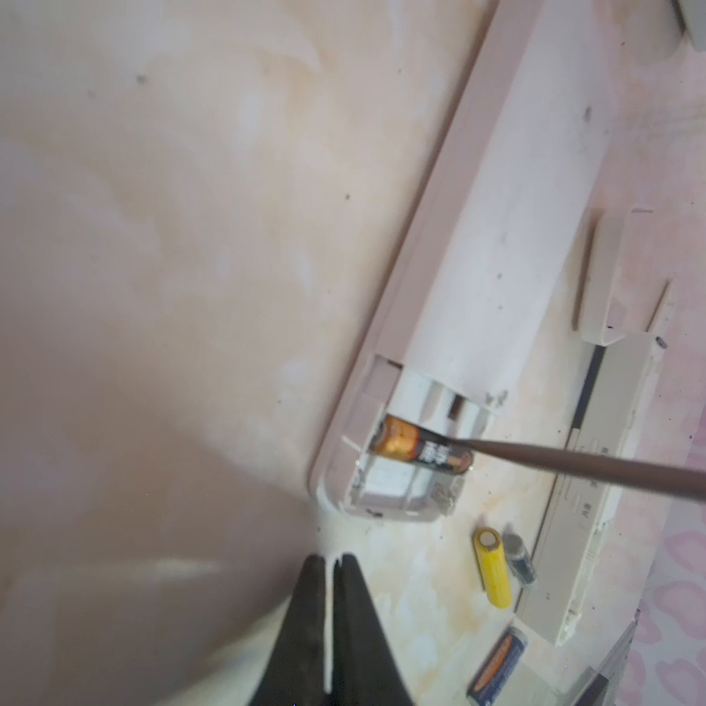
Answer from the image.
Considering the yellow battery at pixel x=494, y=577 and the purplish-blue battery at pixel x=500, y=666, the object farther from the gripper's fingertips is the purplish-blue battery.
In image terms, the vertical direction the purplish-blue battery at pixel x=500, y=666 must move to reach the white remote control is up.
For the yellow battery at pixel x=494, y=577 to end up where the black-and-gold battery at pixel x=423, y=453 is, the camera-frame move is 4 centimeters to the left, 6 centimeters up and 7 centimeters back.
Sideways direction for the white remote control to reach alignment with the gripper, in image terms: left.
